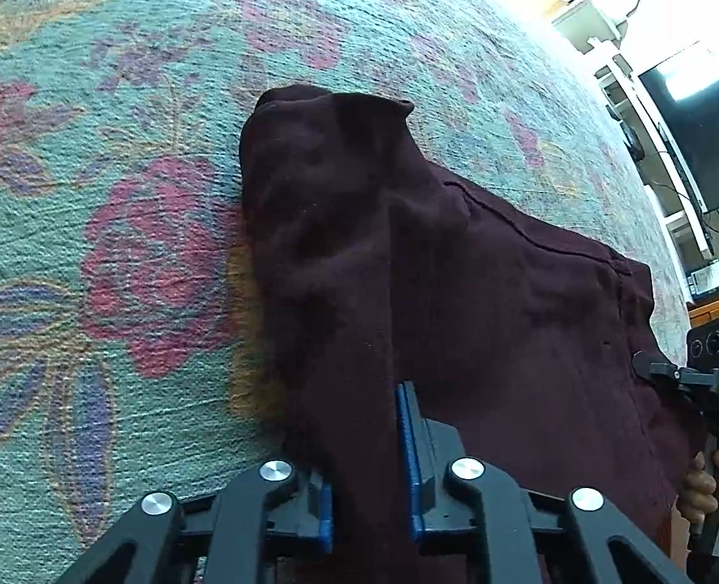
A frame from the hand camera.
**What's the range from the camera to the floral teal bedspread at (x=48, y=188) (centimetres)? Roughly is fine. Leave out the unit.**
8

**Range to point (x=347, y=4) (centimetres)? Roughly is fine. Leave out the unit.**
18

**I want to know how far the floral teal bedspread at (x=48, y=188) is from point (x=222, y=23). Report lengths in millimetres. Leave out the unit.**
100

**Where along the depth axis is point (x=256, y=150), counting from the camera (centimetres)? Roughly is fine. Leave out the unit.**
11

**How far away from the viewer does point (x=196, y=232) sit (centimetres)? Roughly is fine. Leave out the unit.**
10

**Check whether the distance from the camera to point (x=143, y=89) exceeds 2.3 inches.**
yep

